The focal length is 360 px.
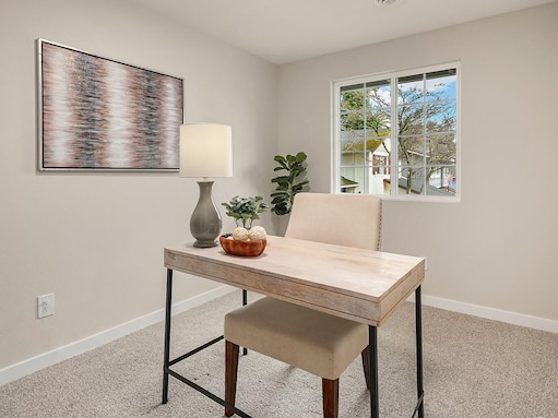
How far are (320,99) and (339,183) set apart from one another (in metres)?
0.86

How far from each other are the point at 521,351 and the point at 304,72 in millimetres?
3018

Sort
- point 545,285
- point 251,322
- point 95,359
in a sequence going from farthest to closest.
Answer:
point 545,285 → point 95,359 → point 251,322

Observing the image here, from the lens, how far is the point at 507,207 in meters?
2.73

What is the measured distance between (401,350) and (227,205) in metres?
1.48

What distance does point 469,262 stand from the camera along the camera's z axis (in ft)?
9.57

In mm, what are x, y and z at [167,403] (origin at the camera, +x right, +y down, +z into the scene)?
(-548, 957, 1785)

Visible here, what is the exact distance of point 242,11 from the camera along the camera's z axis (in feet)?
8.78

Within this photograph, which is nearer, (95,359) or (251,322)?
(251,322)

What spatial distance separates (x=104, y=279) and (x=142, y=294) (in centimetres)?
33

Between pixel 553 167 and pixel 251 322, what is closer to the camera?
pixel 251 322

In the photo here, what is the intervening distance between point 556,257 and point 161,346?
2.82 metres

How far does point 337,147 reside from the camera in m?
3.65

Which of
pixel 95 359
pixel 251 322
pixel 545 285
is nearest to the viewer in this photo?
pixel 251 322

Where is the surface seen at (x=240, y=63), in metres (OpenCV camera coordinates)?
(-0.36, -1.39, 3.46)

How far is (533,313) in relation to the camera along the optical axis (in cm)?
267

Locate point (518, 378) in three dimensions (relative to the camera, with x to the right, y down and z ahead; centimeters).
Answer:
(131, 93, 197)

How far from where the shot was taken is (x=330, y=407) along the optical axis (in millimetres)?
1326

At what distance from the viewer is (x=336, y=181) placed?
366 centimetres

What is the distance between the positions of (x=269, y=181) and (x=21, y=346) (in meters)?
2.53

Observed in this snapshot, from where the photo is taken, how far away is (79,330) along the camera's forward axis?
2.31 metres

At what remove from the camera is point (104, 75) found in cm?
235
